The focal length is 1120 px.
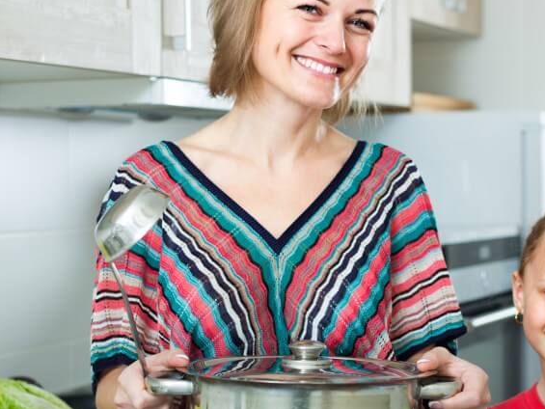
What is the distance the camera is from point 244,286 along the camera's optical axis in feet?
3.60

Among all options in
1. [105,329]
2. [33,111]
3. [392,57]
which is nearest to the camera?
[105,329]

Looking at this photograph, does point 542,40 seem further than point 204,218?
Yes

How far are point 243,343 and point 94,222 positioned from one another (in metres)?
0.98

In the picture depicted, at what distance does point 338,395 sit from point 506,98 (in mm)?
2167

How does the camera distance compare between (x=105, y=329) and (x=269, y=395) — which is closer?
(x=269, y=395)

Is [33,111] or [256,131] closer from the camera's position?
[256,131]

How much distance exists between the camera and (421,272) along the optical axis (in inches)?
45.8

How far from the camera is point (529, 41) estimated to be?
2866mm

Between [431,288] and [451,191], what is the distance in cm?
144

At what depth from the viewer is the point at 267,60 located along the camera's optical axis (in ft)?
3.62

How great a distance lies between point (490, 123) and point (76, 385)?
1.11 metres

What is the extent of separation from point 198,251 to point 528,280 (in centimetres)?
47

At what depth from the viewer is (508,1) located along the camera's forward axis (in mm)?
2889

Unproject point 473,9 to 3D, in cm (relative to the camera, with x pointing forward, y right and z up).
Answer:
(286, 51, 49)

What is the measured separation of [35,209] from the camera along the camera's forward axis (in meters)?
1.91

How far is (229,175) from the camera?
3.75ft

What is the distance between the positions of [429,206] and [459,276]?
0.93 metres

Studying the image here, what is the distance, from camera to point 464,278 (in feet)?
6.98

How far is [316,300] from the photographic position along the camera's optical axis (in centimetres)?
110

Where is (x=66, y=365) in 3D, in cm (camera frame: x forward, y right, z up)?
(198, -37, -29)

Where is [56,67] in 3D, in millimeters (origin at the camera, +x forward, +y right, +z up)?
(1477, -283, 179)

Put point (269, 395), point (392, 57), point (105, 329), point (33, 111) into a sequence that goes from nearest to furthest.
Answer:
1. point (269, 395)
2. point (105, 329)
3. point (33, 111)
4. point (392, 57)
